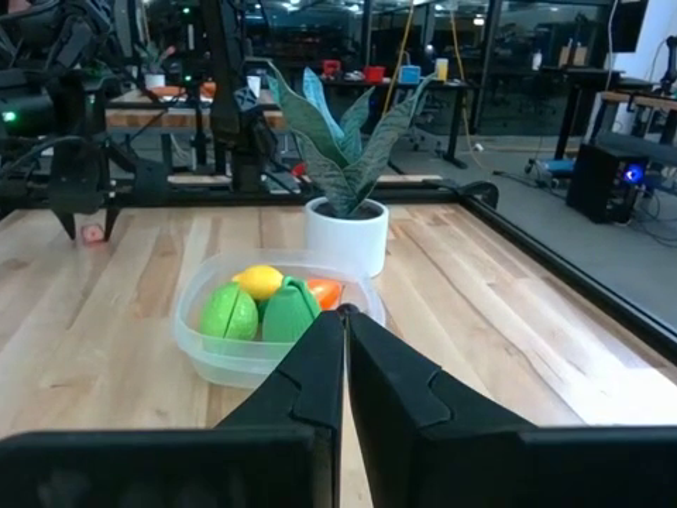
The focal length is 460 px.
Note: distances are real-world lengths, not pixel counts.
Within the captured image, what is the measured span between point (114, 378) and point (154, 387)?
0.114 ft

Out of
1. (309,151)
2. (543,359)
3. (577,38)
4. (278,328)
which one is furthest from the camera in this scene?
(577,38)

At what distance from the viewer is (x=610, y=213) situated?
3.35m

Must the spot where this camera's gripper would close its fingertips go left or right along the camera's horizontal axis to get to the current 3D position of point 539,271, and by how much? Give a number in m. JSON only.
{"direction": "right", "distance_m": 0.243}

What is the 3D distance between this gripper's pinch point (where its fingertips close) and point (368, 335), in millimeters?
19

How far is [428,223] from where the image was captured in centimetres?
71.4

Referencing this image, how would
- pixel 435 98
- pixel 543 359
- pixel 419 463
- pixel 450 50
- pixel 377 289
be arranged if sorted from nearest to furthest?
pixel 419 463 → pixel 543 359 → pixel 377 289 → pixel 450 50 → pixel 435 98

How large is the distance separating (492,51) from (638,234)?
7.330 ft

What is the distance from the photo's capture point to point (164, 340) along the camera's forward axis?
0.40 meters

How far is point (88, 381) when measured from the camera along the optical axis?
346mm

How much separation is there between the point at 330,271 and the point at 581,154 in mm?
3632

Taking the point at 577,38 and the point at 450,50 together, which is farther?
the point at 450,50

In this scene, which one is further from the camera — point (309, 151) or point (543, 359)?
point (309, 151)

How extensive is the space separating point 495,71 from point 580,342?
15.155ft

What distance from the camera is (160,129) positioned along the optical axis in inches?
62.70

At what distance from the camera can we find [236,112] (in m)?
0.68

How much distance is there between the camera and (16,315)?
0.42 meters

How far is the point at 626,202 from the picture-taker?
10.914 ft

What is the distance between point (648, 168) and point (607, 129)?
0.58 m

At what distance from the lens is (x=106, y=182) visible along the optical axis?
0.54 meters

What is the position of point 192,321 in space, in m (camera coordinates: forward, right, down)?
(0.380, -0.123, 0.056)

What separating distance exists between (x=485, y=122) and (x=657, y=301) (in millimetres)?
2960

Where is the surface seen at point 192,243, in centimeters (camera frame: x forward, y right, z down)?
(59.7, -19.4, -1.4)

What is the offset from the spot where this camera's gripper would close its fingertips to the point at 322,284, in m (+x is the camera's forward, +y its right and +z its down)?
(0.331, -0.020, 0.011)

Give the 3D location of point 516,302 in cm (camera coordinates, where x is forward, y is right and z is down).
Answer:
(50.6, 19.1, 5.2)

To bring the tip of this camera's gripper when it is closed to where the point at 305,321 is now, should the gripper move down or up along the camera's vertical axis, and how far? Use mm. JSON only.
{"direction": "down", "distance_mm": 29}
